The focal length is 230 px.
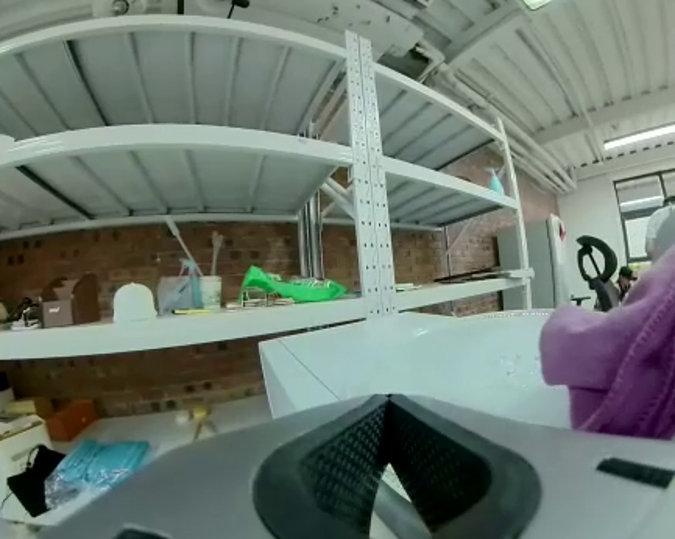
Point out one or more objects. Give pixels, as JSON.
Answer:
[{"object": "cloth", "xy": [643, 335]}]

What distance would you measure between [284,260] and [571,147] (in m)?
4.570

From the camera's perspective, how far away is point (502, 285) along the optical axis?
938 millimetres

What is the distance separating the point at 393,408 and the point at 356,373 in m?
0.106

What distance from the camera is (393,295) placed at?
647 mm

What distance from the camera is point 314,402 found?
5.90 inches

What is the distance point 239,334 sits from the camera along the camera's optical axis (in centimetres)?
47.7

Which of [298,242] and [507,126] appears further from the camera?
[507,126]

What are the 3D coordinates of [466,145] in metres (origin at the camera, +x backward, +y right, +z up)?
(-1.227, 0.765, 0.787)

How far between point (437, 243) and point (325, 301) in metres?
1.341

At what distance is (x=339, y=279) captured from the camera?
4.359 feet

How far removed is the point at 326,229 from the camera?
1.324 metres

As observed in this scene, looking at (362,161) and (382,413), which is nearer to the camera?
(382,413)

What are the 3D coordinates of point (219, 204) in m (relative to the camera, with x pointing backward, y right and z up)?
(-0.985, -0.513, 0.277)

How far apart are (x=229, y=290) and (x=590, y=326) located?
1205 mm

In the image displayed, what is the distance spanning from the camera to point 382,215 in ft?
2.157

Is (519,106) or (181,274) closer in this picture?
(181,274)

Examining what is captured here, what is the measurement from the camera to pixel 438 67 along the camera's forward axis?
1.339 meters
